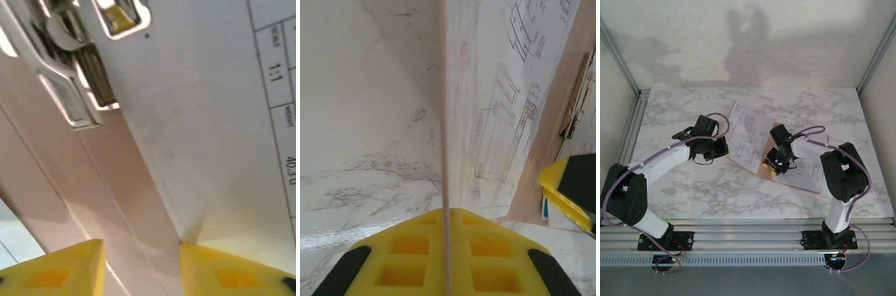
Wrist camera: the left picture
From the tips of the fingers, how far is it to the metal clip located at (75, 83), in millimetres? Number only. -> 65
